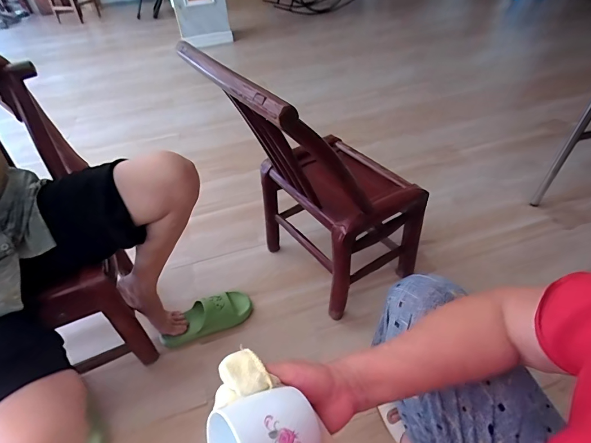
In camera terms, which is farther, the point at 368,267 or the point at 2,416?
the point at 368,267

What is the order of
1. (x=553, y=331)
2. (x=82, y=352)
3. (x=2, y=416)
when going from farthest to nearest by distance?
(x=82, y=352) → (x=2, y=416) → (x=553, y=331)

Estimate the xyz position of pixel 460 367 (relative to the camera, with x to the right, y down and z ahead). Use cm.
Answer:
(17.8, 15.8, 36.6)

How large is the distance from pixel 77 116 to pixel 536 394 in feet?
8.03

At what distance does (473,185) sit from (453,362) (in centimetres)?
104.6

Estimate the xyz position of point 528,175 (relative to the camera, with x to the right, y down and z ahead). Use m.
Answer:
(0.887, -0.175, 1.293)

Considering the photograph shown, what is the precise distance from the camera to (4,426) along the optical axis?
43.0cm

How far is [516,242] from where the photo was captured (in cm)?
105.2

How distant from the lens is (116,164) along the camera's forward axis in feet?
2.23

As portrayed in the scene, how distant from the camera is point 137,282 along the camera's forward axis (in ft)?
2.74

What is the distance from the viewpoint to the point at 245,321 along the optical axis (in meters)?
0.92

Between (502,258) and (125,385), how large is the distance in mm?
1099

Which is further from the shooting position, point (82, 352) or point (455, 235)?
point (455, 235)

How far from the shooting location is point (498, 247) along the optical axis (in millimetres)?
1047

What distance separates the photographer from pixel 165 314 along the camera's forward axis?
2.989 ft

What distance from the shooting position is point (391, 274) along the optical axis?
1.01 m

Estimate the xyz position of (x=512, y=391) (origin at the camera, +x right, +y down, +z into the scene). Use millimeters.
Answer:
(253, 199, 396)

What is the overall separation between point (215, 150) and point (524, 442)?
159.4 cm

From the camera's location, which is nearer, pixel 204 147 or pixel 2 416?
pixel 2 416

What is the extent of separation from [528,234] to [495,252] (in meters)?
0.13

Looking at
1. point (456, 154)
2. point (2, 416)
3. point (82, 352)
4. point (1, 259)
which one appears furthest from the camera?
point (456, 154)

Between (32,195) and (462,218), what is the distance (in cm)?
116.1

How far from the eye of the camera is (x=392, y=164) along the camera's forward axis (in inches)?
56.41
